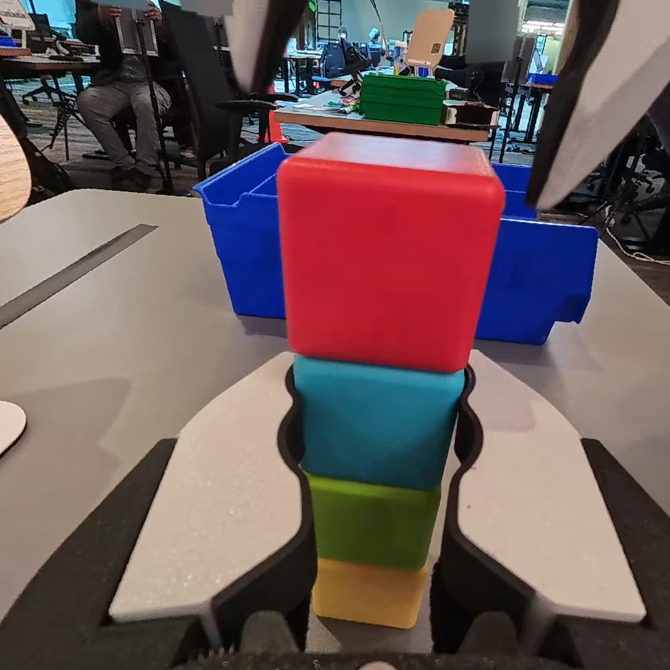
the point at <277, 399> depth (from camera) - 10.4cm
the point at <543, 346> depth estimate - 34.9cm
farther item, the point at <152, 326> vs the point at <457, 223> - the point at <152, 326>
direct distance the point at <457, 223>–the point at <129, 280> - 41.9cm
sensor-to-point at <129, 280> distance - 44.2cm
